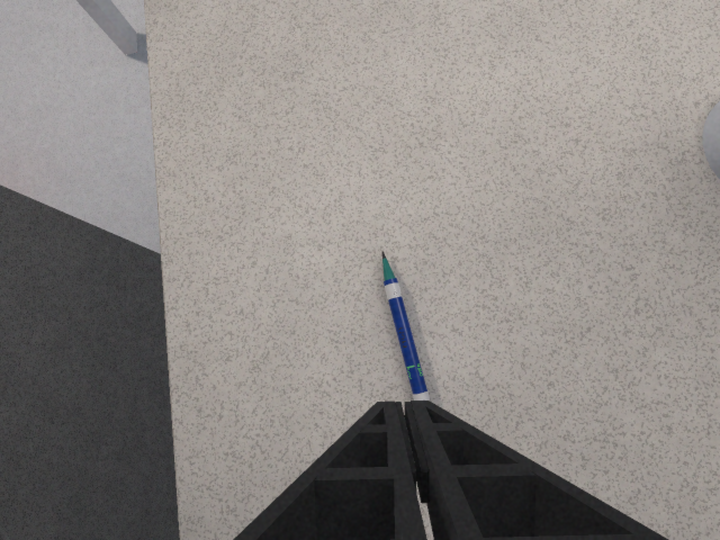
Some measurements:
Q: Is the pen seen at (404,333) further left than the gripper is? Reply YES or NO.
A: NO
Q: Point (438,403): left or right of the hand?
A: From what I can see, right.
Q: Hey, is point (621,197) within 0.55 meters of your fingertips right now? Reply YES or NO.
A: YES
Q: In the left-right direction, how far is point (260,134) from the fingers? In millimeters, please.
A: About 86 millimeters left.
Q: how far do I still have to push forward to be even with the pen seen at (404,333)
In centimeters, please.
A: 12.4 centimeters more.
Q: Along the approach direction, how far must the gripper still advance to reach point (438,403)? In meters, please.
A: 0.117 meters along the approach axis.
